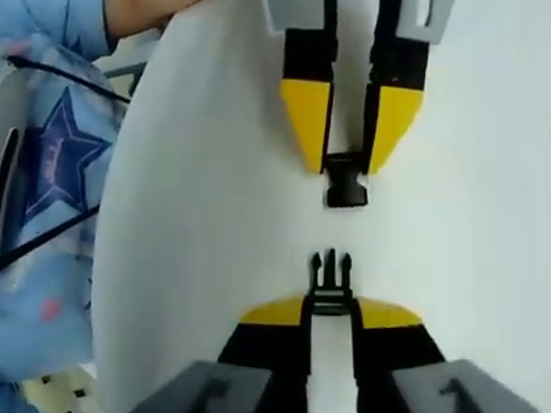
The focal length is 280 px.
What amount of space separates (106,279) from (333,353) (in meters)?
0.142

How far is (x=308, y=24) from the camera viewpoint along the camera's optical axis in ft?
0.294

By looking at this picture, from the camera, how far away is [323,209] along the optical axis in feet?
0.447

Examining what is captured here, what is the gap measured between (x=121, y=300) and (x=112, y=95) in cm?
18.4

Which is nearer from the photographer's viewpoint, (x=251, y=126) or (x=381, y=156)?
(x=381, y=156)

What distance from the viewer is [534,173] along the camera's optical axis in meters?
0.115

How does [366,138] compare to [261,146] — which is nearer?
[366,138]

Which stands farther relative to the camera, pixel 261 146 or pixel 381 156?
pixel 261 146

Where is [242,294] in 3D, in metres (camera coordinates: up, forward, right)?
(-0.044, 0.134, -0.018)

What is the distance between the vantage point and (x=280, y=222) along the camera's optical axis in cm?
13.9

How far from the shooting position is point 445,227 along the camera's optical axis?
12.2 cm

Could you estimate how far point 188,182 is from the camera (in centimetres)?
15.3

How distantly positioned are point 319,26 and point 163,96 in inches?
5.04

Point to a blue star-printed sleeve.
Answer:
[38,155]

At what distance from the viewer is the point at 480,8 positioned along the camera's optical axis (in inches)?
5.84

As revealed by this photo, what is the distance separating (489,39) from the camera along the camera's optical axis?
0.459ft

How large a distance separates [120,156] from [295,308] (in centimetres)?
15.3

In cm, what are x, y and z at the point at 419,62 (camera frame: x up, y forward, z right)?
(5.8, 8.8, 5.5)
